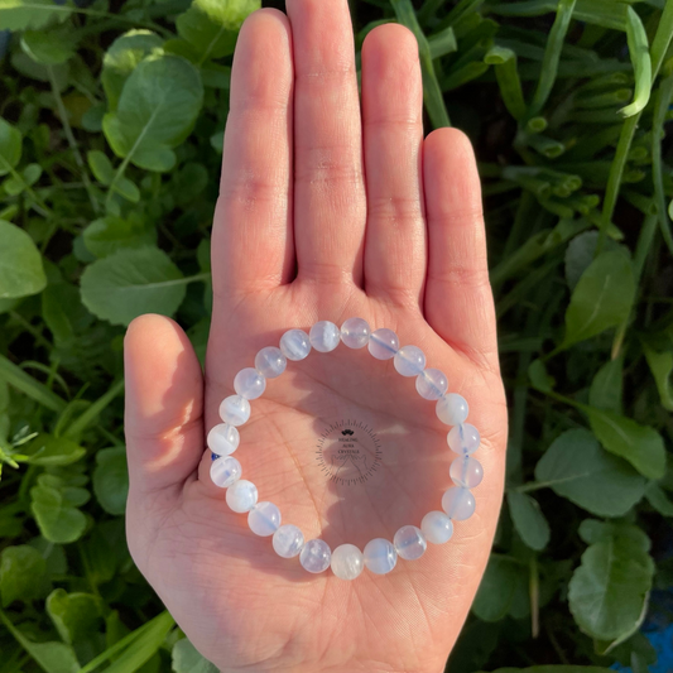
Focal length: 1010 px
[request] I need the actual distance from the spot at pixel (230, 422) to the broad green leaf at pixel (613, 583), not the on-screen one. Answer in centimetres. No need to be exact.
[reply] That's roughly 13 cm.
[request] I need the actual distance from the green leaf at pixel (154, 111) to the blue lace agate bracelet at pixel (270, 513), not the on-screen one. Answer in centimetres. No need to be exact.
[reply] That's roughly 13 cm.
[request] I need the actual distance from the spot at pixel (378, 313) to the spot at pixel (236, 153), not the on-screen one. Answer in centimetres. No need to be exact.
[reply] That's roughly 6 cm.
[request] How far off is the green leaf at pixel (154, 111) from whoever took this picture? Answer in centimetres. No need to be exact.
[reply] Looks like 32 cm.
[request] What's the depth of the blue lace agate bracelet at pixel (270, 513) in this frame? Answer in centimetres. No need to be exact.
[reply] Roughly 28 cm from the viewpoint.
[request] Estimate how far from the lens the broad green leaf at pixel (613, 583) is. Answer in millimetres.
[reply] The broad green leaf at pixel (613, 583) sits about 315 mm away.
